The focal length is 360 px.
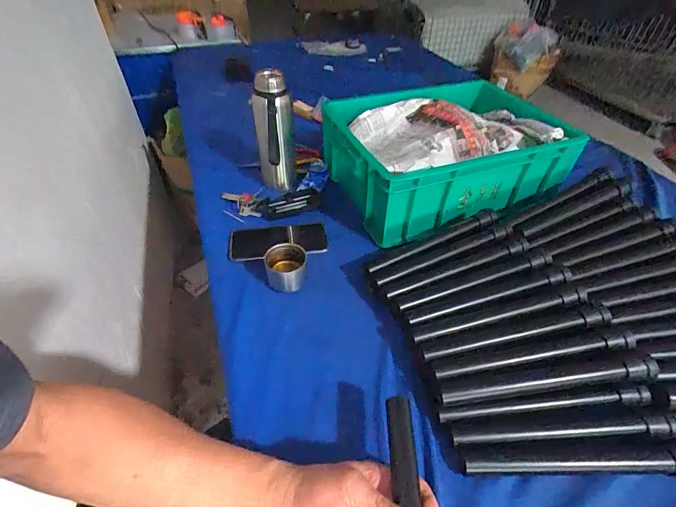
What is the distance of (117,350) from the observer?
2.600 feet

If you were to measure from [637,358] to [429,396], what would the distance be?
0.795 ft

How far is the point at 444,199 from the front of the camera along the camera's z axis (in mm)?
588

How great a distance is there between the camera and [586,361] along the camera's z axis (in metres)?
0.41

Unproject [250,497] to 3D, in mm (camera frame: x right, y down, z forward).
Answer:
(-77, 214, 312)

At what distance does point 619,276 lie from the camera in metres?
0.51

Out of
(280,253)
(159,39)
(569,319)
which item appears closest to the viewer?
(569,319)

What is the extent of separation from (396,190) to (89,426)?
444 mm

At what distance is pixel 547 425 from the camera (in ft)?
1.28

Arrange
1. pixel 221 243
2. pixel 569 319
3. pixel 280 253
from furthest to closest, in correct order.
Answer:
pixel 221 243 → pixel 280 253 → pixel 569 319

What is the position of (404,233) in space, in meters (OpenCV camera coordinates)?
(0.116, -0.034, 0.617)

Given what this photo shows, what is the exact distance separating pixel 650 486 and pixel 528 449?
0.390ft

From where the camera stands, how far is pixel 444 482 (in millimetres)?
362

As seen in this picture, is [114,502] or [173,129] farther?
[173,129]

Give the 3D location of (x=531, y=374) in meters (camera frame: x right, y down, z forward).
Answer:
(0.220, 0.138, 0.406)

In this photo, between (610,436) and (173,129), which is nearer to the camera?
(610,436)

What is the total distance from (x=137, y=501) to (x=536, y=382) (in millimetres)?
411

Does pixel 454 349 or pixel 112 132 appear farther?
pixel 112 132

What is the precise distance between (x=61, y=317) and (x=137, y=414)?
1.465 feet

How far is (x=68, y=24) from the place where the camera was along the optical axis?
0.80 meters

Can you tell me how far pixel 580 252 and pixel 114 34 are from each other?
5.647ft

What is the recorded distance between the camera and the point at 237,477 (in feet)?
1.04

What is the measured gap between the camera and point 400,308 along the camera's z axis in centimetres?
47.9
